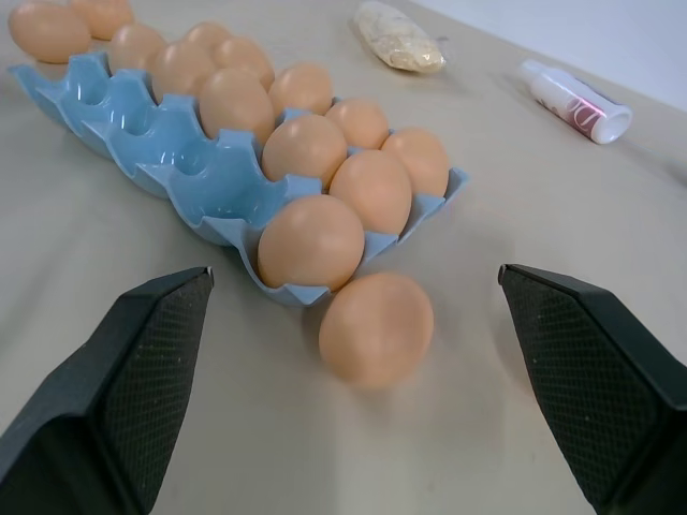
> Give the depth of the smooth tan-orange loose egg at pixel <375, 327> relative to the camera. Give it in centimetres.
around 14.5 centimeters
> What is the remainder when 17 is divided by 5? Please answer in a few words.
The remainder is two.
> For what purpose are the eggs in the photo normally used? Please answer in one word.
Eating
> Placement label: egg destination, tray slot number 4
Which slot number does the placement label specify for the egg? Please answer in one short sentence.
The label specifies slot number 4.
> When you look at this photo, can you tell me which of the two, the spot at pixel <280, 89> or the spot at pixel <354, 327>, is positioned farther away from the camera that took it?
the spot at pixel <280, 89>
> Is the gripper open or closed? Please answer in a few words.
The gripper is open.
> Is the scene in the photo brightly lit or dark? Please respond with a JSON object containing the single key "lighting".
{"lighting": "bright"}
